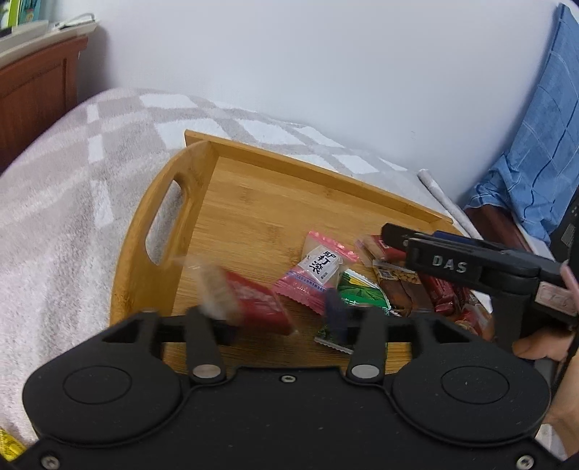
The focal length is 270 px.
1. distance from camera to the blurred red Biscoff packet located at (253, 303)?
The camera is separated from the blurred red Biscoff packet located at (253, 303) by 12.6cm.
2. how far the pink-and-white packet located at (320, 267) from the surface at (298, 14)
The estimated distance from the surface at (298, 14) to the pink-and-white packet located at (320, 267) is 43.2cm.
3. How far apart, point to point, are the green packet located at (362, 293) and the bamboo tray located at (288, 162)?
The vector from the green packet located at (362, 293) to the bamboo tray located at (288, 162) has a length of 16.1cm.
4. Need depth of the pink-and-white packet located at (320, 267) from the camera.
From the lens, the pink-and-white packet located at (320, 267) is about 18.5cm away.
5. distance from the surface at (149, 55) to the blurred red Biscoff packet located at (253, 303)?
The straight-line distance between the surface at (149, 55) and the blurred red Biscoff packet located at (253, 303) is 50.9cm.
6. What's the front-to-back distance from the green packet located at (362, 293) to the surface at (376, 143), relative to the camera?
With the green packet located at (362, 293) set to zero depth, the surface at (376, 143) sits at 35.9cm.
